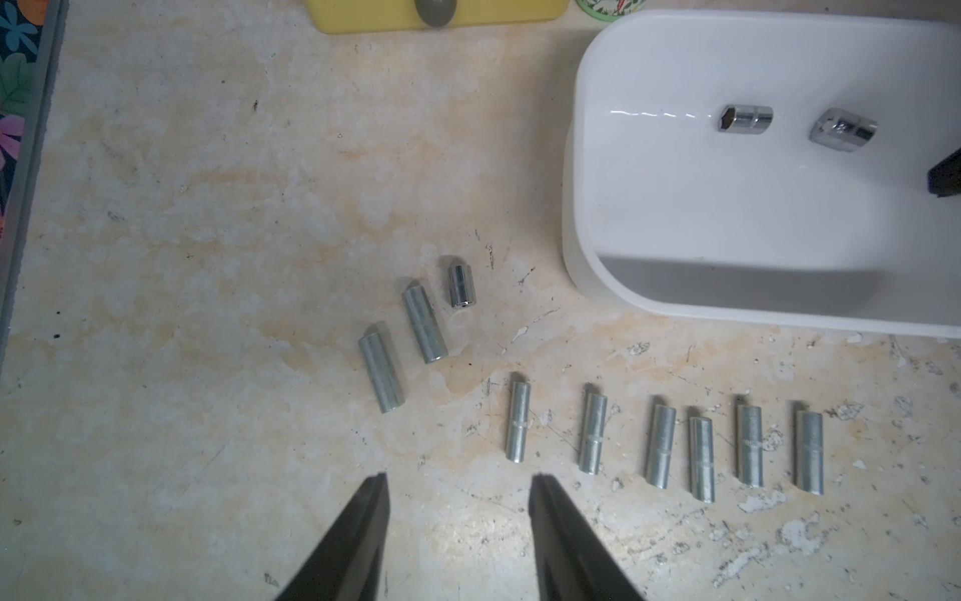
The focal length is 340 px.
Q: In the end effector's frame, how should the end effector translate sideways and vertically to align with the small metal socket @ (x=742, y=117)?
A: In the gripper frame, pointing the fingers straight at the small metal socket @ (x=742, y=117) calls for a shift of 19.8 cm right and 8.9 cm up.
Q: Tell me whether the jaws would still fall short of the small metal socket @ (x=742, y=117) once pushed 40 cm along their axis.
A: no
